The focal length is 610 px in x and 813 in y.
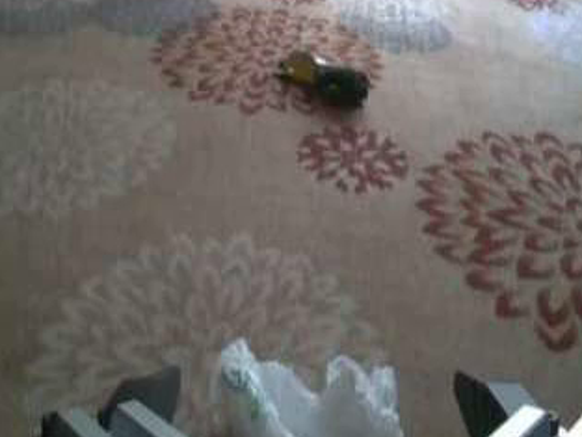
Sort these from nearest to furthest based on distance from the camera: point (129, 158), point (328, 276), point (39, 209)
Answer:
1. point (328, 276)
2. point (39, 209)
3. point (129, 158)

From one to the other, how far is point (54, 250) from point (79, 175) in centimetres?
18.1

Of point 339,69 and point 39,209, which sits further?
point 339,69

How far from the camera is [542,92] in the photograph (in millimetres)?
1440

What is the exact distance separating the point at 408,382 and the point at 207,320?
0.887ft

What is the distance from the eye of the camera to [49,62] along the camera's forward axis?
1421 millimetres

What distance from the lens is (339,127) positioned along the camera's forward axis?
1256mm

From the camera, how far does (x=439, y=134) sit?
1252 mm

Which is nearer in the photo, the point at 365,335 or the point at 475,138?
the point at 365,335

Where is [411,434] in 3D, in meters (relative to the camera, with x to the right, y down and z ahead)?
(0.139, 0.186, 0.707)

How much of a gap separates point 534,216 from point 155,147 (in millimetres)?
699

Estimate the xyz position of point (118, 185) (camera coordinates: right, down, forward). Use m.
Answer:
(-0.303, -0.045, 1.054)

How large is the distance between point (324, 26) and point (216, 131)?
0.605m

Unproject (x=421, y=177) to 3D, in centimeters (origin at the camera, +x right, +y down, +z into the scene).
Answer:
(24.1, -5.8, 112.3)

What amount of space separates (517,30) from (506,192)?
812mm

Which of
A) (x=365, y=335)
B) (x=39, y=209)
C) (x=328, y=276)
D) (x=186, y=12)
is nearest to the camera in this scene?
(x=365, y=335)

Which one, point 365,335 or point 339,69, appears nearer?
point 365,335

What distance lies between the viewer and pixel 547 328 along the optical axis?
0.851 m

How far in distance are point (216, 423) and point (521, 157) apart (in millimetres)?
785

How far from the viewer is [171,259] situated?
91.4cm

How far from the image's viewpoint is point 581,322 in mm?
859

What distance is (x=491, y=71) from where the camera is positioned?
1.515 meters

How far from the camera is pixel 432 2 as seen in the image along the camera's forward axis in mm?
1903
